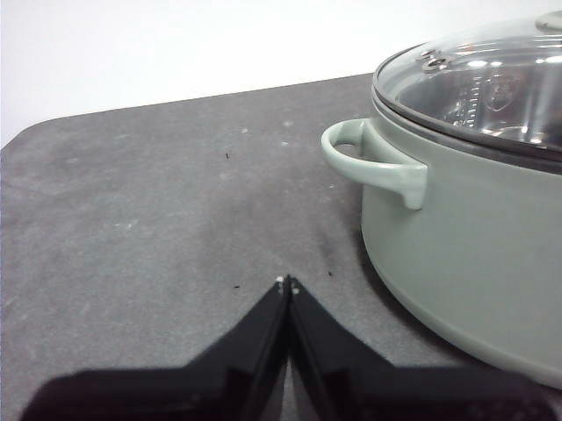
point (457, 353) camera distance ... 245 mm
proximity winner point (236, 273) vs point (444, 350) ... Point (444, 350)
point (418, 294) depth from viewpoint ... 232 mm
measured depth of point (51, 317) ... 301 mm
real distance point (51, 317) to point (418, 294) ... 264 mm
